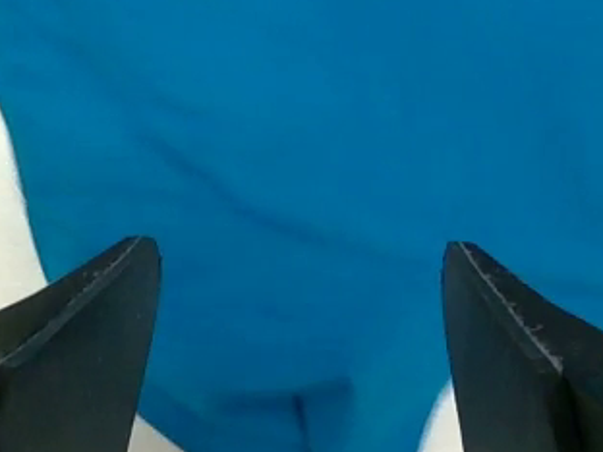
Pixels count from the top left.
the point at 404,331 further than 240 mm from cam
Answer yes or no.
yes
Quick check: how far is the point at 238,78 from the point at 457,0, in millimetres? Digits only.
96
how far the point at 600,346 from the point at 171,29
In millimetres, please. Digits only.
236
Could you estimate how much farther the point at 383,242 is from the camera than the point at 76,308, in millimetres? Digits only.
206
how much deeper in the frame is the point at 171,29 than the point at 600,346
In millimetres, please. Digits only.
200
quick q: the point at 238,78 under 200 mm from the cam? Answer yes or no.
no
